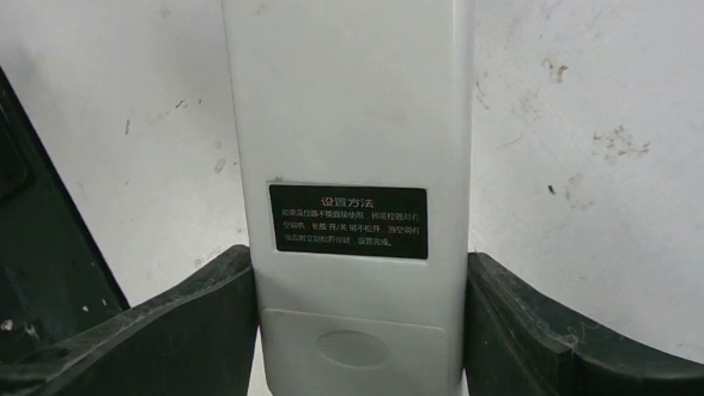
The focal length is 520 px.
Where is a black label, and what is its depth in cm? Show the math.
Position in the image: (335, 220)
Opposite edges: (273, 218), (426, 224)
Size in pixels = √((426 − 273)² + (224 − 218)²) = 153 px
Physical size ≈ 3.6 cm
Distance from the camera = focal length × physical size ÷ size in pixels = 520 × 3.6 ÷ 153 = 12.2 cm
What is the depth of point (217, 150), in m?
0.39
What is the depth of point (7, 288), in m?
0.38
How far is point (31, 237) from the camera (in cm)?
39.1
